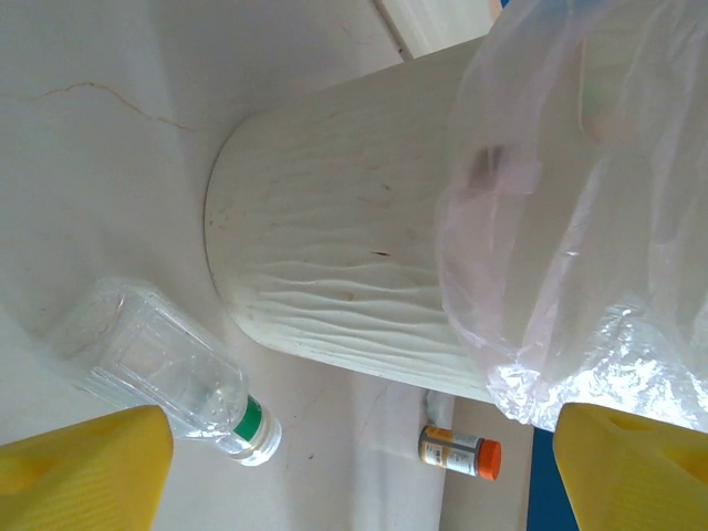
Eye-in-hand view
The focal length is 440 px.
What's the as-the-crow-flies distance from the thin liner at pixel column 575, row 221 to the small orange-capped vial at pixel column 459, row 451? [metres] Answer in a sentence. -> Measured point to point, the thin liner at pixel column 575, row 221 and the small orange-capped vial at pixel column 459, row 451 are 0.535 metres apart.
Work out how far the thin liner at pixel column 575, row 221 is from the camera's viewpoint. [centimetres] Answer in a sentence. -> The thin liner at pixel column 575, row 221 lies at roughly 15.5 centimetres from the camera.
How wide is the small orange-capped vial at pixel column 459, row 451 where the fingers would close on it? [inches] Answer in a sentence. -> The span of the small orange-capped vial at pixel column 459, row 451 from edge to edge is 2.0 inches.
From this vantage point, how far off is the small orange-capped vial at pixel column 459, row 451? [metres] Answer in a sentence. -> In this image, the depth of the small orange-capped vial at pixel column 459, row 451 is roughly 0.607 metres.
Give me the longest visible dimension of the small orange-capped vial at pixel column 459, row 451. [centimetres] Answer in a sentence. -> At its longest, the small orange-capped vial at pixel column 459, row 451 measures roughly 11.6 centimetres.
